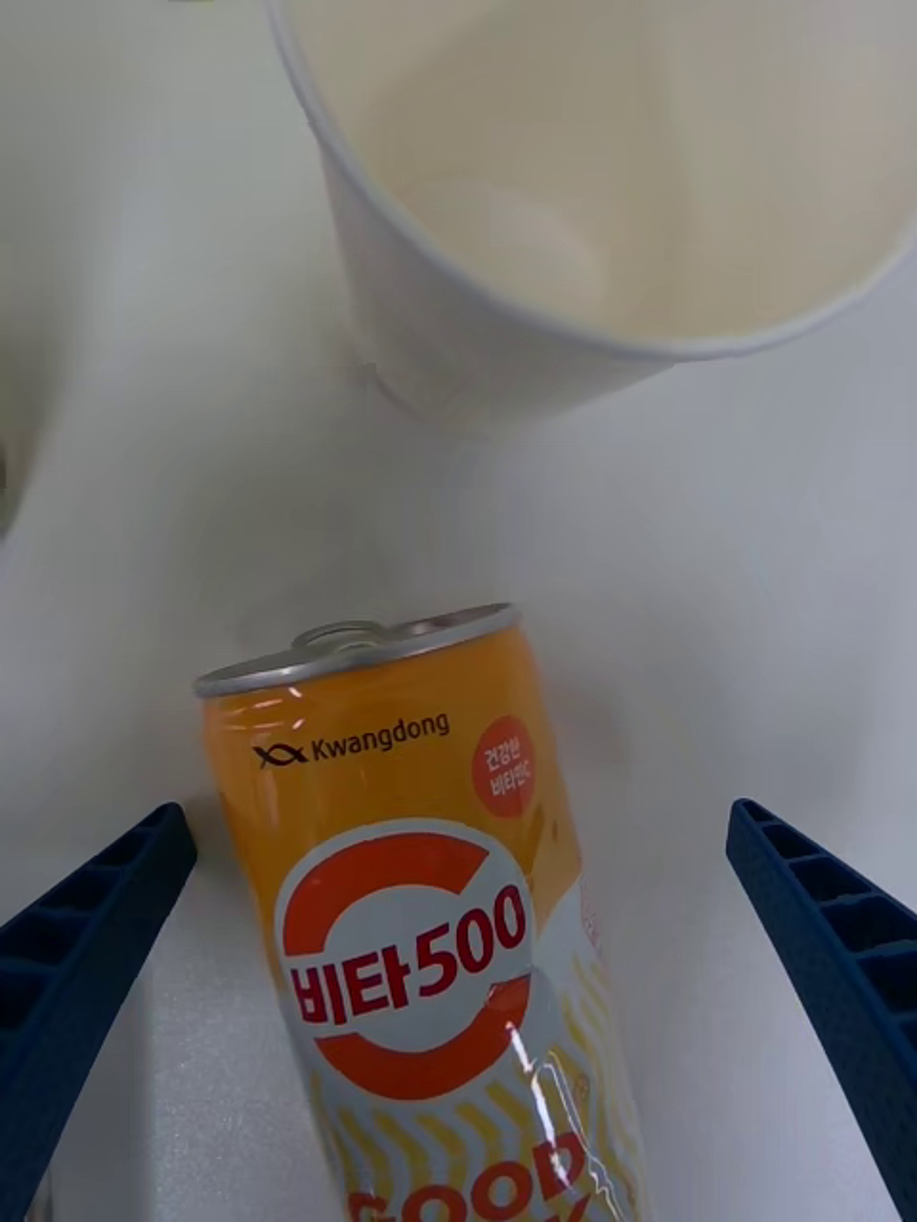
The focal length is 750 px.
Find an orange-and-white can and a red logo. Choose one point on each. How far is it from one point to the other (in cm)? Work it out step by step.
Orange-and-white can: at (409, 850), depth ≈ 9.5 cm
Red logo: at (371, 951), depth ≈ 9.5 cm
Offset in the image plane ≈ 1.4 cm
Depth offset = 9.5 − 9.5 = 0.0 cm
Straight-line distance = √(offset in the image plane² + depth offset²) = √(1.4² + 0.0²) = 1.4 cm
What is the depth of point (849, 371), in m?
0.165
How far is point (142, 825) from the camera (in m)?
0.131
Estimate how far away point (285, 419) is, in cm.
14.4
